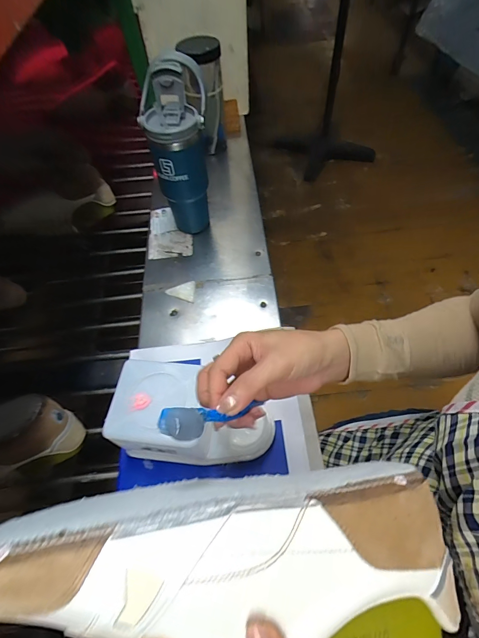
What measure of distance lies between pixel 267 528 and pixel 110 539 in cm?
8.1

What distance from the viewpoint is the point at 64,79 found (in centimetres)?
113.7

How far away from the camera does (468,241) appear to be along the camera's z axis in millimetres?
1662

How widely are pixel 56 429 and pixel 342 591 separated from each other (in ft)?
1.291

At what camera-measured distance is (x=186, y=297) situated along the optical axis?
0.588 m

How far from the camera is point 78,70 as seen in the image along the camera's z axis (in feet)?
3.637

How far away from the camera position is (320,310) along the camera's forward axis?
1449mm

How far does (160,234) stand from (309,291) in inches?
38.43

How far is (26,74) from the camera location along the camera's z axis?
1.120 m

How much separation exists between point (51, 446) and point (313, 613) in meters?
0.394

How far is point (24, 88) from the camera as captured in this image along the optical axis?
114.1cm

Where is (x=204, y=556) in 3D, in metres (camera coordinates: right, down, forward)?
(-0.017, 0.118, 0.165)

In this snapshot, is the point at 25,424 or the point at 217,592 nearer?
the point at 217,592

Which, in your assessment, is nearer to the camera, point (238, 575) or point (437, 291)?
point (238, 575)

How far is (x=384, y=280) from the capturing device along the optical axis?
157.0 centimetres

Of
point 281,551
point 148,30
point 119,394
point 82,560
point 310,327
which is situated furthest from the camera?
point 310,327

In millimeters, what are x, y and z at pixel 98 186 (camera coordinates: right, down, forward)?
(-307, -290, 726)

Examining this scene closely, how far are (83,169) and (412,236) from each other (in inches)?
62.72

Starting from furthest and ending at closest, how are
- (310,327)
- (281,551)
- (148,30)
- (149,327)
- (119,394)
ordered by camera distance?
(310,327) > (148,30) > (149,327) > (119,394) > (281,551)

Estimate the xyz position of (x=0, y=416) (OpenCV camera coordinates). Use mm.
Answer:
(-310, 127, 431)

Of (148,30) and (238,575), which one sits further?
(148,30)

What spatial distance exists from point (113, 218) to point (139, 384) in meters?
0.539

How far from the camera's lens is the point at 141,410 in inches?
14.70
